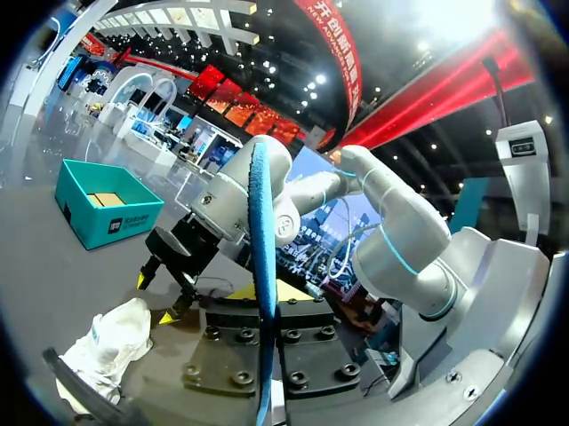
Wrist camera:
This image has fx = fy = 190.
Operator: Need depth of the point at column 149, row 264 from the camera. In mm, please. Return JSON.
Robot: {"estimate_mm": 288}
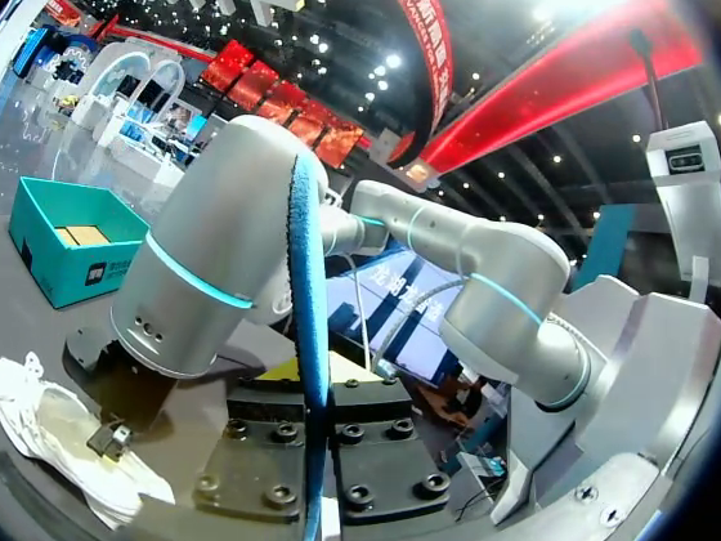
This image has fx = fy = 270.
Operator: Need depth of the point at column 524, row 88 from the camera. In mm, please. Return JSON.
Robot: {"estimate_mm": 2813}
